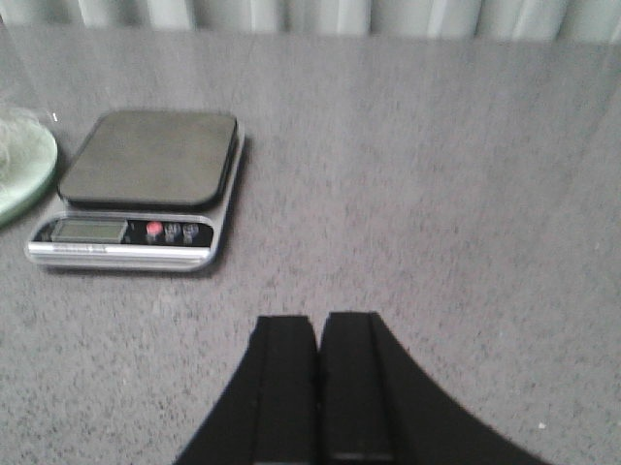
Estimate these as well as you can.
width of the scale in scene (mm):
142
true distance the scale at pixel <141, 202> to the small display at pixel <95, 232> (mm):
42
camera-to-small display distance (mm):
384
